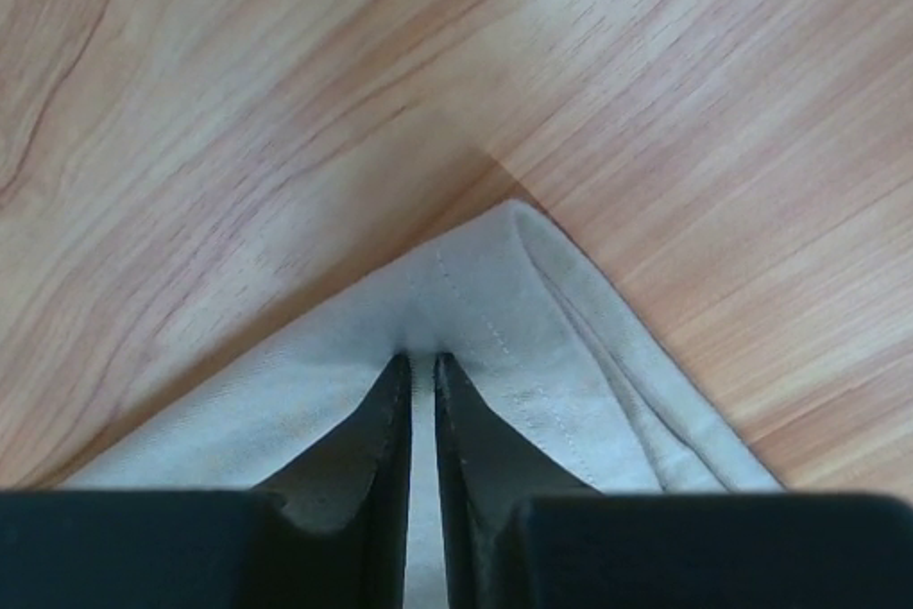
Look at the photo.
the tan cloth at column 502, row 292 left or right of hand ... right
